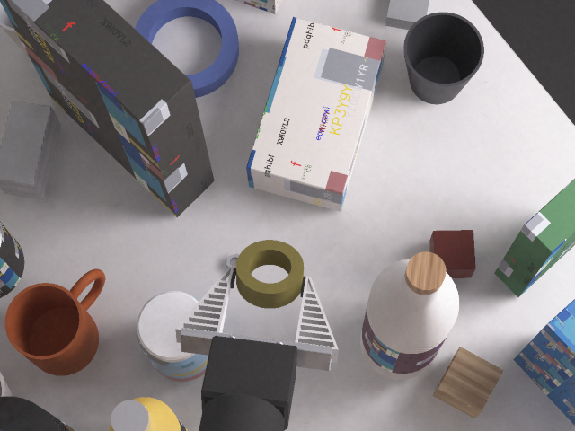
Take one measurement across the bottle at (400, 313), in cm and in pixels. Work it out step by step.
Actual span ≈ 7.2 cm
Endpoints: (367, 306), (453, 325)
Apparent span = √((453 - 367)² + (325 - 306)²) = 88 px
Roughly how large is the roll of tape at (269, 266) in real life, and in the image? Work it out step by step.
Actual span ≈ 5.4 cm
Endpoints: (269, 240), (269, 308)
Apparent span = 308 - 240 = 68 px
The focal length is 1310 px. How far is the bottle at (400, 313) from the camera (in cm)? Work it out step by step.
Distance = focal length · actual span / apparent span = 1310 · 7.2 / 88 = 107.2 cm
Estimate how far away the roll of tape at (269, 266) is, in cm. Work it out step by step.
Distance = focal length · actual span / apparent span = 1310 · 5.4 / 68 = 104.0 cm
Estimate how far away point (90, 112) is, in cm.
121.8
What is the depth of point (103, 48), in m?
1.067
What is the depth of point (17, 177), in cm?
127.3
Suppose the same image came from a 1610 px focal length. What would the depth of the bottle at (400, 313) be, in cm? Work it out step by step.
Distance = focal length · actual span / apparent span = 1610 · 7.2 / 88 = 131.7 cm
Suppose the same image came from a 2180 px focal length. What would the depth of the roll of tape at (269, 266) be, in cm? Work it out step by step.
Distance = focal length · actual span / apparent span = 2180 · 5.4 / 68 = 173.1 cm
